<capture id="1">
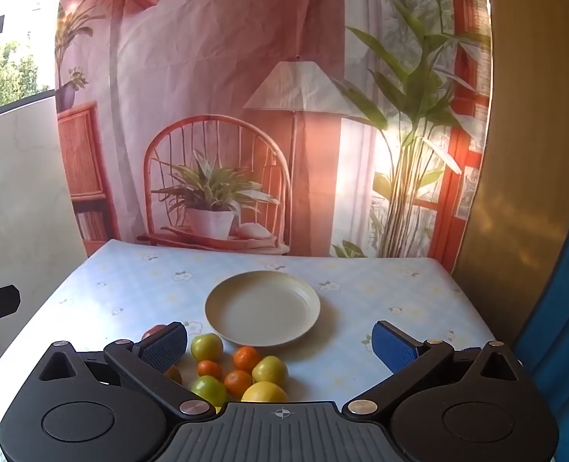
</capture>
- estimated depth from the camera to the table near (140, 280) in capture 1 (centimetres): 56
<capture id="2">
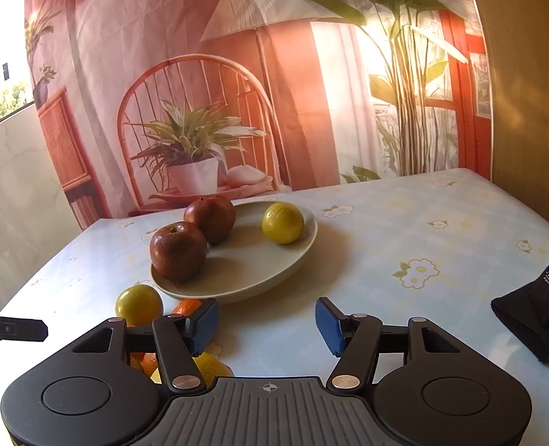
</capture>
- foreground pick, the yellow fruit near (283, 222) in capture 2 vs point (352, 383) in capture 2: point (352, 383) in capture 2
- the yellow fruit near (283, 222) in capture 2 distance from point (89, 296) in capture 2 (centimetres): 28
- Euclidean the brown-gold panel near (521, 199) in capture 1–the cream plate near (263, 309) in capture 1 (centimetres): 69
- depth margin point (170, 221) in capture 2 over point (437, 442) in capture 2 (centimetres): 45
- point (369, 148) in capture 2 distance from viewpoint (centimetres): 55
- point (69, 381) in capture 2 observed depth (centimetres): 4
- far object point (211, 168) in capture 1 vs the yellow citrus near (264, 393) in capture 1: point (211, 168) in capture 1
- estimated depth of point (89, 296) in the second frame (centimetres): 30
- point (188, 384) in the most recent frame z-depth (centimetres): 5
